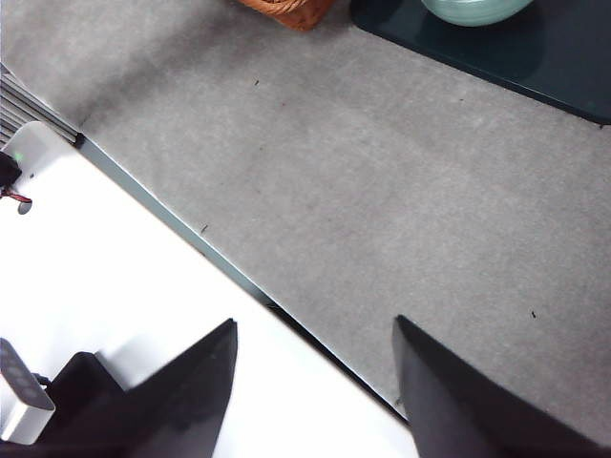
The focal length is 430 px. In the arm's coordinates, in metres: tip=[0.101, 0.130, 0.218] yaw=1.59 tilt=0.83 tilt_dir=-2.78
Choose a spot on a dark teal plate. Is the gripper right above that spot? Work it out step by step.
Dark teal plate: at (548, 52)
Going straight down, the gripper lands at: (411, 378)
Gap right in the picture ≈ 0.126 m
Gap up in the picture ≈ 0.244 m
Picture right, in the arm's axes = (cos(yaw), sin(yaw)) = (cos(1.59), sin(1.59)) = (-0.019, 1.000)
Picture up, in the arm's axes = (-sin(yaw), cos(yaw)) = (-1.000, -0.019)
Move = gap right × picture right + gap up × picture up = 0.126 × (-0.019, 1.000) + 0.244 × (-1.000, -0.019) = (-0.246, 0.121) m
Target = tip + move = (0.101, 0.130) + (-0.246, 0.121) = (-0.145, 0.251) m
Distance to move = √((-0.246)² + 0.121²) = 0.274 m
Lined up (within 0.02 m)? 0.274 ≥ 0.02, so no
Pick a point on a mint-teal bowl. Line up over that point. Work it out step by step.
Mint-teal bowl: at (480, 14)
Going straight down, the gripper lands at: (411, 378)
Gap right in the picture ≈ 0.077 m
Gap up in the picture ≈ 0.257 m
Picture right, in the arm's axes = (cos(yaw), sin(yaw)) = (cos(1.59), sin(1.59)) = (-0.019, 1.000)
Picture up, in the arm's axes = (-sin(yaw), cos(yaw)) = (-1.000, -0.019)
Move = gap right × picture right + gap up × picture up = 0.077 × (-0.019, 1.000) + 0.257 × (-1.000, -0.019) = (-0.258, 0.072) m
Target = tip + move = (0.101, 0.130) + (-0.258, 0.072) = (-0.157, 0.202) m
Distance to move = √((-0.258)² + 0.072²) = 0.268 m
Already lined up (within 0.02 m)? 0.268 ≥ 0.02, so no
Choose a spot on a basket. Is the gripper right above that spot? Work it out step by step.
Basket: at (300, 14)
Going straight down, the gripper lands at: (411, 378)
Gap right in the picture ≈ -0.072 m
Gap up in the picture ≈ 0.313 m
Picture right, in the arm's axes = (cos(yaw), sin(yaw)) = (cos(1.59), sin(1.59)) = (-0.019, 1.000)
Picture up, in the arm's axes = (-sin(yaw), cos(yaw)) = (-1.000, -0.019)
Move = gap right × picture right + gap up × picture up = -0.072 × (-0.019, 1.000) + 0.313 × (-1.000, -0.019) = (-0.312, -0.078) m
Target = tip + move = (0.101, 0.130) + (-0.312, -0.078) = (-0.211, 0.052) m
Distance to move = √((-0.312)² + (-0.078)²) = 0.322 m
Lined up (within 0.02 m)? 0.322 ≥ 0.02, so no
